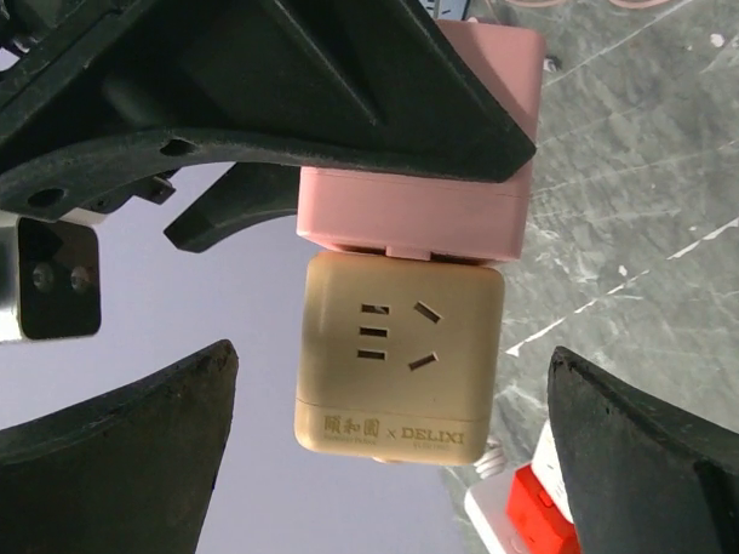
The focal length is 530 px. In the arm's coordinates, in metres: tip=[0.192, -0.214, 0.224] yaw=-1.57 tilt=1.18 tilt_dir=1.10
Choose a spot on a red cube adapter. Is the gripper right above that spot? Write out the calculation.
Red cube adapter: pixel (402, 217)
Spot straight below the gripper: (392, 355)
Offset right in the picture ≈ 0.000 m
Offset up in the picture ≈ 0.041 m
Picture right, in the arm's axes = (cos(yaw), sin(yaw)) = (cos(-1.57), sin(-1.57)) = (0.001, -1.000)
Picture up, in the arm's axes = (-sin(yaw), cos(yaw)) = (1.000, 0.001)
Move = offset right × picture right + offset up × picture up = 0.000 × (0.001, -1.000) + 0.041 × (1.000, 0.001) = (0.041, 0.000) m
Target = tip + move = (0.192, -0.214) + (0.041, 0.000) = (0.233, -0.214) m
Length of the move = √(0.041² + 0.000²) = 0.041 m
Lined up (within 0.02 m)? 0.041 ≥ 0.02, so no
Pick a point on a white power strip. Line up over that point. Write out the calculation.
White power strip: pixel (488, 493)
Spot straight below the gripper: (392, 355)
Offset right in the picture ≈ -0.152 m, ignoring height (the point only appears right of the landing spot because of the viewpoint)
Offset up in the picture ≈ -0.268 m
Picture right, in the arm's axes = (cos(yaw), sin(yaw)) = (cos(-1.57), sin(-1.57)) = (0.001, -1.000)
Picture up, in the arm's axes = (-sin(yaw), cos(yaw)) = (1.000, 0.001)
Move = offset right × picture right + offset up × picture up = -0.152 × (0.001, -1.000) + (-0.268) × (1.000, 0.001) = (-0.268, 0.152) m
Target = tip + move = (0.192, -0.214) + (-0.268, 0.152) = (-0.076, -0.062) m
Length of the move = √((-0.268)² + 0.152²) = 0.308 m
Already lined up (within 0.02 m)? 0.308 ≥ 0.02, so no
